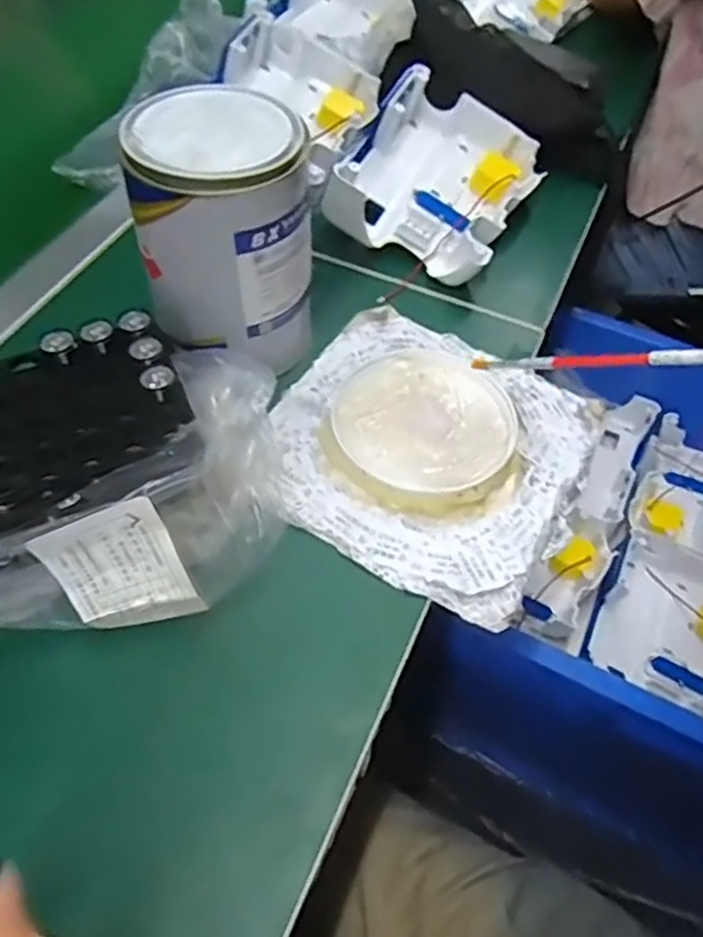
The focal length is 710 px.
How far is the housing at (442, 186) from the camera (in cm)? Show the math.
Opposite edges: (467, 94), (369, 248)
True size ~ 15.2 cm
Apparent size = sqrt((467 - 369)**2 + (248 - 94)**2) = 183 px
Depth = focal length * true size / apparent size = 710 * 15.2 / 183 = 59.0 cm
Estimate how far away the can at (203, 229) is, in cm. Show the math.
Opposite edges: (214, 84), (218, 347)
True size ~ 16.7 cm
Apparent size = sqrt((218 - 214)**2 + (347 - 84)**2) = 263 px
Depth = focal length * true size / apparent size = 710 * 16.7 / 263 = 45.1 cm
